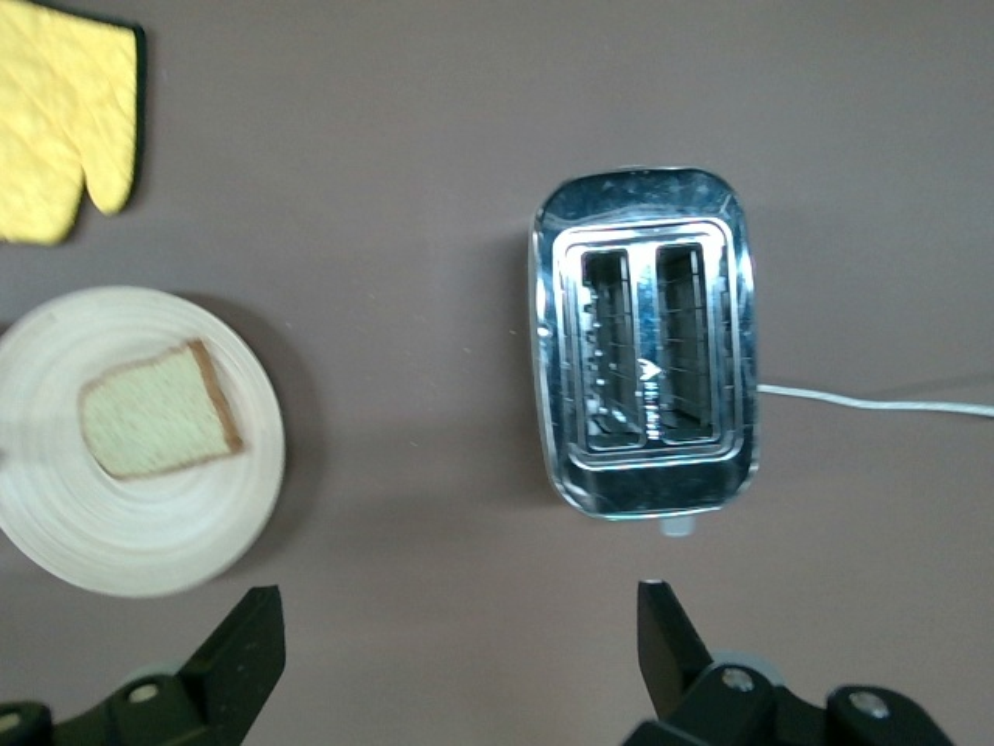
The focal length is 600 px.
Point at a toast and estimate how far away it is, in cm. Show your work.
Position in the image: (156, 412)
Edge pixels: (134, 362), (174, 471)
Apparent size = sqrt((174 - 134)**2 + (471 - 362)**2) = 116 px
Actual size ~ 11.6 cm
Depth = focal length * actual size / apparent size = 600 * 11.6 / 116 = 60.0 cm
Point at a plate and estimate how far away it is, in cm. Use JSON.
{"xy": [140, 554], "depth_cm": 59.7}
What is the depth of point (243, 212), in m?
0.599
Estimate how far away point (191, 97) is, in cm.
59.2
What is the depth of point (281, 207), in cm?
59.8
